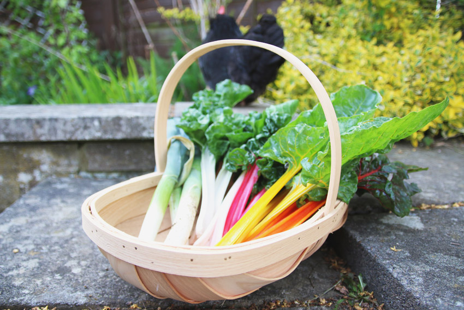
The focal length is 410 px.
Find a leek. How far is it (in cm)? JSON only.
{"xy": [167, 181], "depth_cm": 75.2}
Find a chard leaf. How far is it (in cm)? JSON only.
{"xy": [368, 140], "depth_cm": 60.2}
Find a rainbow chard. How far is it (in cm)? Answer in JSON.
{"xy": [316, 152], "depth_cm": 67.3}
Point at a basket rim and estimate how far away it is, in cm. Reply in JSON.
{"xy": [199, 253], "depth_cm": 50.7}
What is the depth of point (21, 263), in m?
0.72
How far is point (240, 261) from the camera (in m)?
0.52
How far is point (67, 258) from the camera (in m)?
0.74
